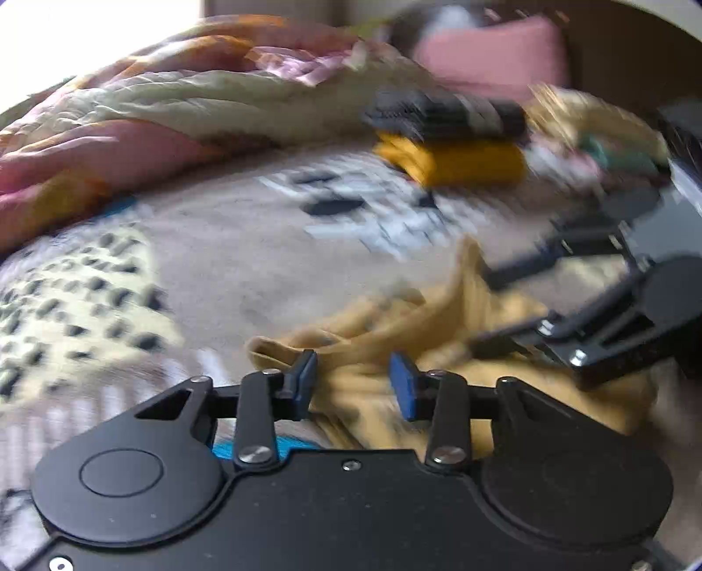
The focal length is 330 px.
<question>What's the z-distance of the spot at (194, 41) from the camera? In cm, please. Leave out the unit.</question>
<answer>56.0</answer>
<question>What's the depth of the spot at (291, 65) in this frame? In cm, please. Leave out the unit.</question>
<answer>53.9</answer>
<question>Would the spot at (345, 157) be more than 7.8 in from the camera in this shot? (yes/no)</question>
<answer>yes</answer>
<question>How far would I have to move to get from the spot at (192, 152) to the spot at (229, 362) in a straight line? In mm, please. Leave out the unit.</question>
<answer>457</answer>
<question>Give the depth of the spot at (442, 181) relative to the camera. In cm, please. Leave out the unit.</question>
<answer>37.7</answer>
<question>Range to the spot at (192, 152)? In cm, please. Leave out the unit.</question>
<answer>48.3</answer>
